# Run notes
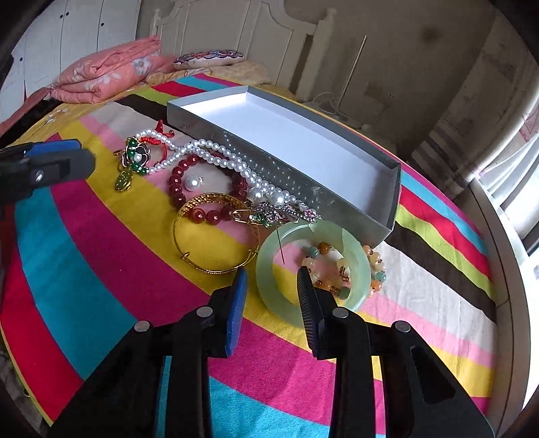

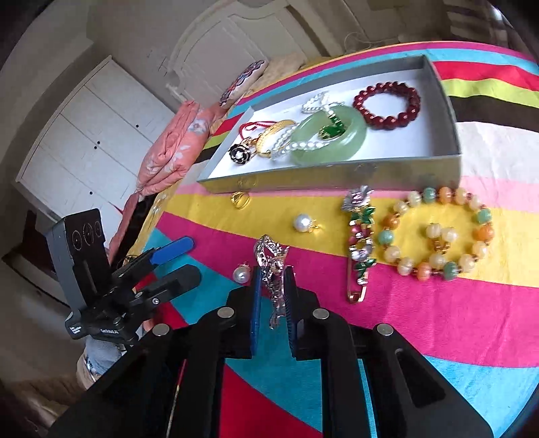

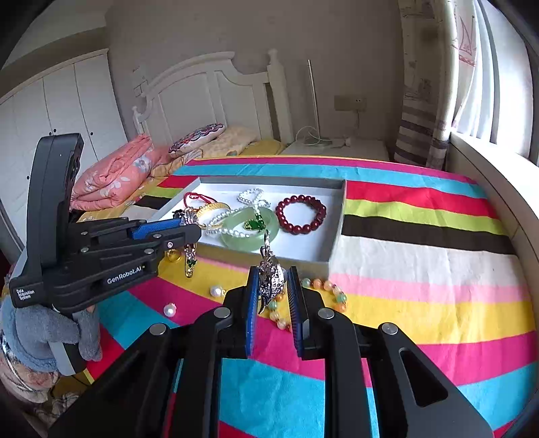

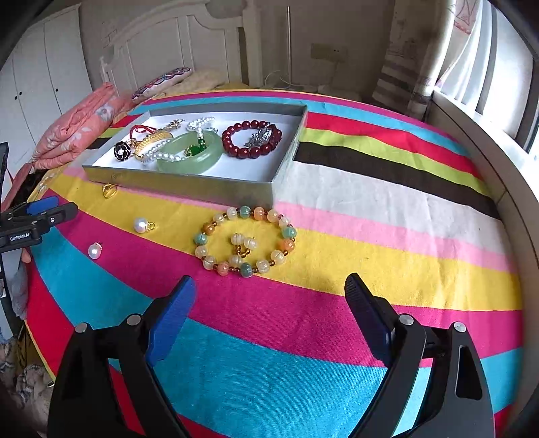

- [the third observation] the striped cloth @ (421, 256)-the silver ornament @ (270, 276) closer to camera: The silver ornament
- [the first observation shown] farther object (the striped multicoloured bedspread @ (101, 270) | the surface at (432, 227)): The surface at (432, 227)
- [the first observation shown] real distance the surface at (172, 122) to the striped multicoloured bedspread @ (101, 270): 19.9 cm
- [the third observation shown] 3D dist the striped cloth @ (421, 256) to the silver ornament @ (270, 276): 19.5 cm
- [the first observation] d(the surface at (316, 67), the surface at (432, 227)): 99.0 cm
